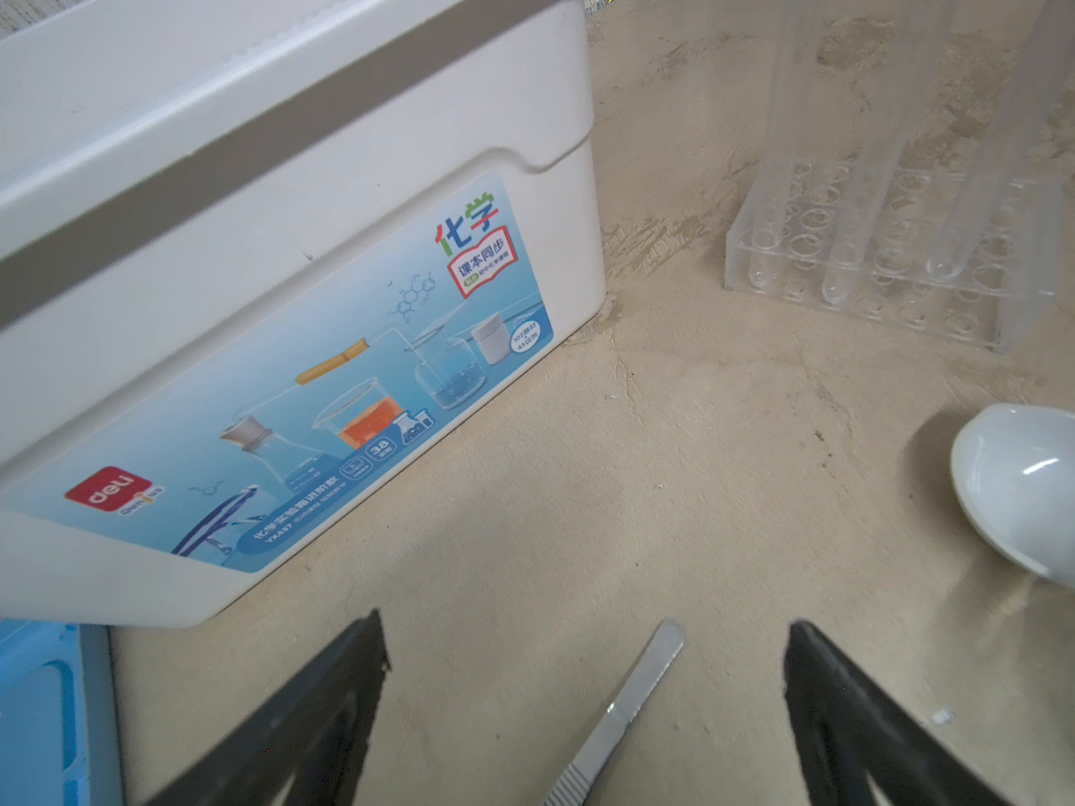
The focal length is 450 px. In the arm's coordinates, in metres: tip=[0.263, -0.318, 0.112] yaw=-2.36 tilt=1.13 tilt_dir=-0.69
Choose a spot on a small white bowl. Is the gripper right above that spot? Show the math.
Small white bowl: pixel (1071, 496)
Spot straight below the gripper: (634, 697)
Gap right in the image ≈ 0.165 m
Gap up in the image ≈ 0.052 m
Image right, in the arm's axes = (cos(yaw), sin(yaw)) = (cos(-2.36), sin(-2.36)) = (-0.710, -0.704)
Image up, in the arm's axes = (-sin(yaw), cos(yaw)) = (0.704, -0.710)
Move = gap right × image right + gap up × image up = 0.165 × (-0.710, -0.704) + 0.052 × (0.704, -0.710) = (-0.081, -0.153) m
New position = tip + move = (0.263, -0.318) + (-0.081, -0.153) = (0.182, -0.471) m
Length of the move = √((-0.081)² + (-0.153)²) = 0.173 m
Lined up (within 0.02 m)? 0.173 ≥ 0.02, so no
